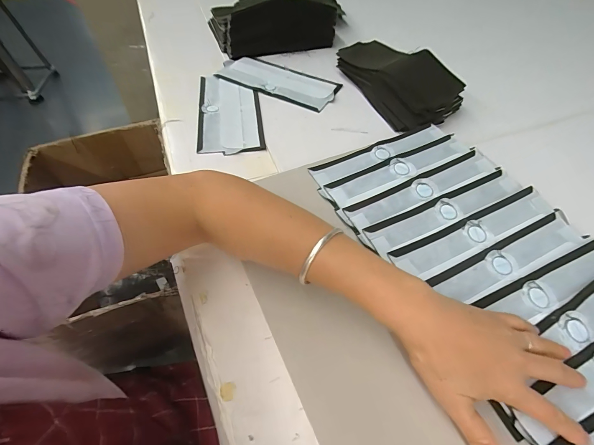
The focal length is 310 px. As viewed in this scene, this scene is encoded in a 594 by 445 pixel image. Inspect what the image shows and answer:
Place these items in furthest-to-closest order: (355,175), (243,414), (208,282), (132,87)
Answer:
(132,87)
(355,175)
(208,282)
(243,414)

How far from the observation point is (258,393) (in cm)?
27.1

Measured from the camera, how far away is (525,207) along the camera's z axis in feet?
1.288

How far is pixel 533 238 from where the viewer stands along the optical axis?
14.55 inches

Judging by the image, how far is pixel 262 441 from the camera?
25.1 cm

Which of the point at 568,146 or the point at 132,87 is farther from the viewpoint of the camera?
the point at 132,87

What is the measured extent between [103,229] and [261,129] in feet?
1.111

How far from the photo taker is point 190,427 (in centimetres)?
40.8

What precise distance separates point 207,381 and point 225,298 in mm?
78

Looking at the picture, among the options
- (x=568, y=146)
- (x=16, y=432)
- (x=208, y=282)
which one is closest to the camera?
(x=16, y=432)

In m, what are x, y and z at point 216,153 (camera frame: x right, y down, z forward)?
(-0.125, -0.107, 0.482)

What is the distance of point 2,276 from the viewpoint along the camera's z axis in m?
0.182

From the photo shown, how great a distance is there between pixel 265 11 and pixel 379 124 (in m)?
0.313

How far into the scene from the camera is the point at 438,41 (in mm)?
1715

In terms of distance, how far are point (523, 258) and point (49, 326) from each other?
462 mm

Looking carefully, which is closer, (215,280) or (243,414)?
(243,414)

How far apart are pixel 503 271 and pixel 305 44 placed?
58.4cm

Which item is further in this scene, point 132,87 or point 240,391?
point 132,87

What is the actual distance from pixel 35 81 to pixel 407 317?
7.424ft

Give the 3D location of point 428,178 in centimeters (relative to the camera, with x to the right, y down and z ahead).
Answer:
(17.8, -6.0, 41.8)

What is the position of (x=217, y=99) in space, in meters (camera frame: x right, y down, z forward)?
(-0.141, -0.220, 0.551)

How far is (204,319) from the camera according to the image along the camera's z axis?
0.309 metres

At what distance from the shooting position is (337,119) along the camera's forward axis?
54.5cm
